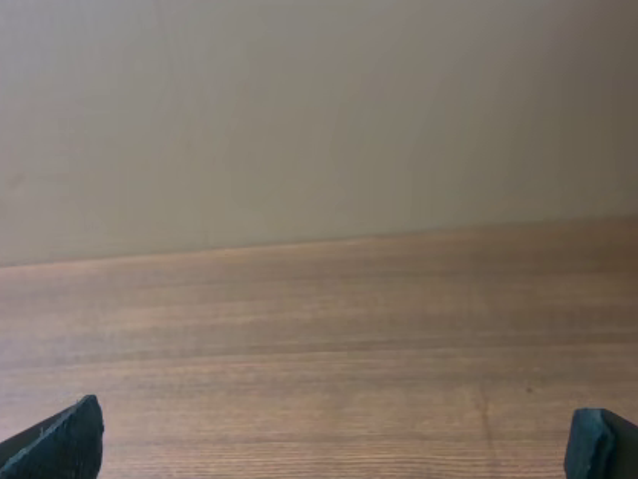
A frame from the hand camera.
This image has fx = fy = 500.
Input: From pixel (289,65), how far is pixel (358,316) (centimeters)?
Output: 28.6 centimeters
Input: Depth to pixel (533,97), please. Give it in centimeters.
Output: 54.3 centimeters
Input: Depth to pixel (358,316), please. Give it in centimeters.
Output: 47.0 centimeters
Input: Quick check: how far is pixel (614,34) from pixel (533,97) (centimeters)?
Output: 9.9 centimeters
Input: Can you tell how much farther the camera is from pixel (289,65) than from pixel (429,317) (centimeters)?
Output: 10.0 centimeters
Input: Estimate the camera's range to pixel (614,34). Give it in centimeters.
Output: 50.8 centimeters
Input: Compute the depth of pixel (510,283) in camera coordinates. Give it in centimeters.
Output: 48.7 centimeters
